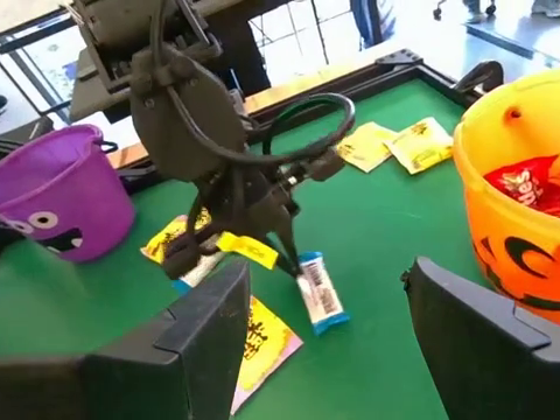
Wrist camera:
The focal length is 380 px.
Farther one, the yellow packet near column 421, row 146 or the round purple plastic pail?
The yellow packet, it's more distant.
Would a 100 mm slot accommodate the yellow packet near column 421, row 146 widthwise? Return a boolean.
True
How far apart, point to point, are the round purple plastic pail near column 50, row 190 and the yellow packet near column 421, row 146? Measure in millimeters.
I'd say 426 mm.
